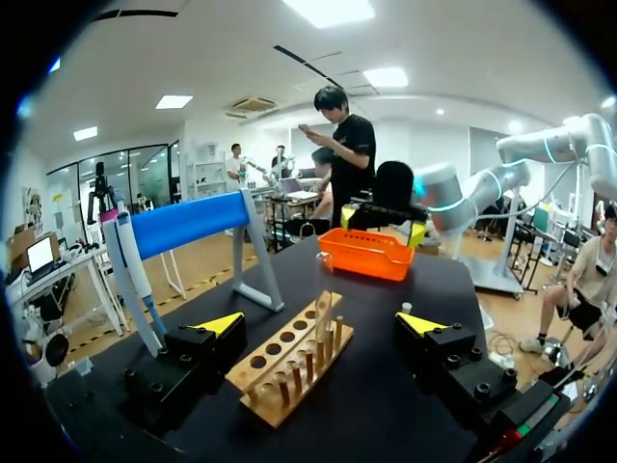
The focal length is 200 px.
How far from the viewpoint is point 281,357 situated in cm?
23.0

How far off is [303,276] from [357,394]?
15.52 inches

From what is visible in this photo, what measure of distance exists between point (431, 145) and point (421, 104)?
1.397 metres

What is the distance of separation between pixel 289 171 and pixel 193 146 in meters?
2.539

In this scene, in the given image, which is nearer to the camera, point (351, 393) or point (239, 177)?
point (351, 393)

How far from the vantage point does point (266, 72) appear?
2132 millimetres

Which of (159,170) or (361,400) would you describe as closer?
(361,400)

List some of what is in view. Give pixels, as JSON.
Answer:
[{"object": "rack", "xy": [294, 362]}]

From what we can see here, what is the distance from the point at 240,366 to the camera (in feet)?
0.685

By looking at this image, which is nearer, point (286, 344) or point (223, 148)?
point (286, 344)

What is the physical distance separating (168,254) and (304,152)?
188.32 inches

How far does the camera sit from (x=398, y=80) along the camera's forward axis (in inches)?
88.58

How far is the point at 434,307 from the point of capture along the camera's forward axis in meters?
0.433

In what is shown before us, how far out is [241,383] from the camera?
0.184m

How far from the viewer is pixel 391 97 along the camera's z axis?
292.0 centimetres

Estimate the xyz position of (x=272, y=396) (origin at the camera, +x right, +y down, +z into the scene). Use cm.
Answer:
(-6.7, 22.4, 22.7)

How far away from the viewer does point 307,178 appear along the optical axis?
18.690ft

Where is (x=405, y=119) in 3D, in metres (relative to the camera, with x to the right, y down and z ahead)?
(2.186, -3.086, 4.164)
